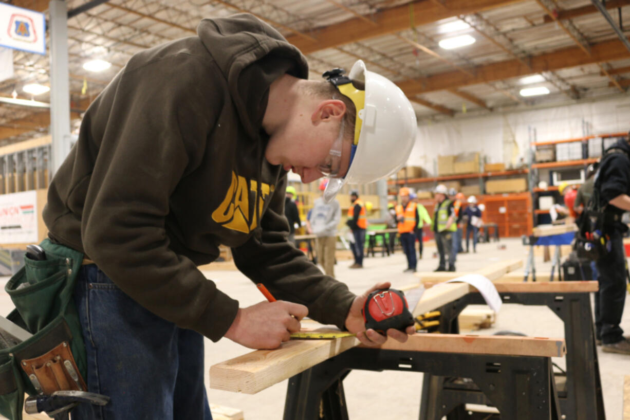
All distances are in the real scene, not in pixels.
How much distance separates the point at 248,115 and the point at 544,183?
20311 millimetres

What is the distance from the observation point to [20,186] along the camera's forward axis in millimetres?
6680

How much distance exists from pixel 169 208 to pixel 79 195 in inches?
7.8

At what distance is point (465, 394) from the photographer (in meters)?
2.19

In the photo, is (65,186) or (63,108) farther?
(63,108)

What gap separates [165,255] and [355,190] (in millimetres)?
11242

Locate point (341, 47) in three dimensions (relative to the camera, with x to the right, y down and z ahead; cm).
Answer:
(80, -493, 1568)

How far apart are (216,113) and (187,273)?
0.36m

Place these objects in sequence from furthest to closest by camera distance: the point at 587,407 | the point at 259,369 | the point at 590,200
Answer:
the point at 590,200
the point at 587,407
the point at 259,369

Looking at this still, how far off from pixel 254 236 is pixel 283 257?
122mm

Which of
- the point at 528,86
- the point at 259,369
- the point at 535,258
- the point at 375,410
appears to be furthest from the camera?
the point at 528,86

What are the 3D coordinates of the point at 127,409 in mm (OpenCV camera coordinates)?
(-425, 453, 1177)

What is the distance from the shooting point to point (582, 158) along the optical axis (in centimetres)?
1894

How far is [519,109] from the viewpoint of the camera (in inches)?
902

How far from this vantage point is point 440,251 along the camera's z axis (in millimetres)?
10125

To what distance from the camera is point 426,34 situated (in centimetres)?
1484

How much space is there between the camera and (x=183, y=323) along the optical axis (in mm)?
1126

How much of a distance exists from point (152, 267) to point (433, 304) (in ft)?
4.02

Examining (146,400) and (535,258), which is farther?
(535,258)

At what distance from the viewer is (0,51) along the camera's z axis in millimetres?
5664

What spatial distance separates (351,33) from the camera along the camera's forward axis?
13.2 m

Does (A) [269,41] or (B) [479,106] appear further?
(B) [479,106]

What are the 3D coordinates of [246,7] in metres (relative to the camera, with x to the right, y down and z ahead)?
(-1.63, -4.80, 12.32)
